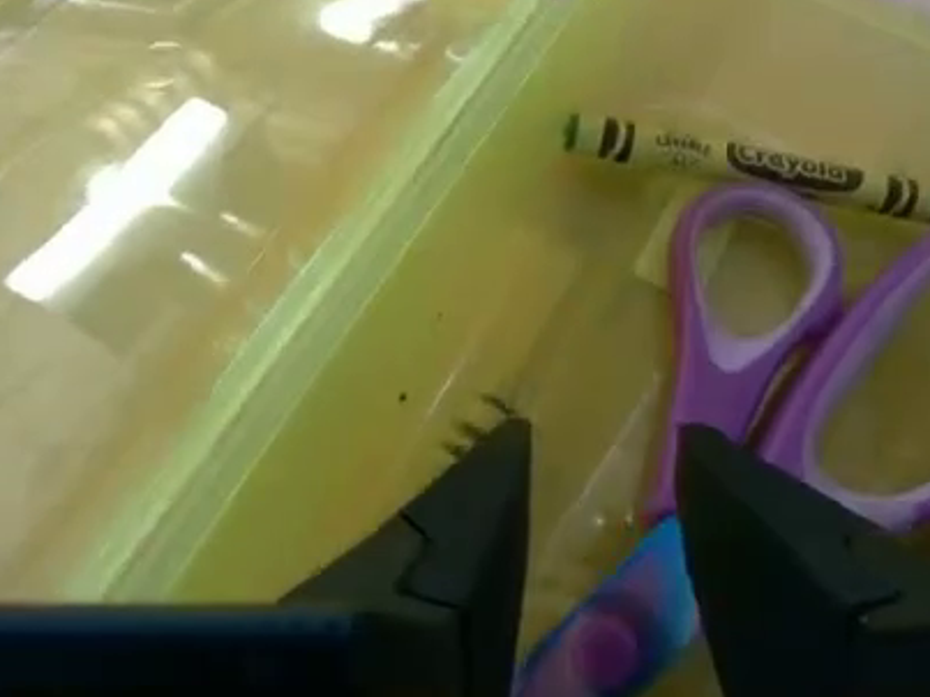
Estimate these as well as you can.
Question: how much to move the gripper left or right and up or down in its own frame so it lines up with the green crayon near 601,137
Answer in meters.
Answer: right: 0.001 / up: 0.040

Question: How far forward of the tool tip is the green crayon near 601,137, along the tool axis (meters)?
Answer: 0.061

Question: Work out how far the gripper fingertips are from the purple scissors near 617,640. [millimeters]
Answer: 28

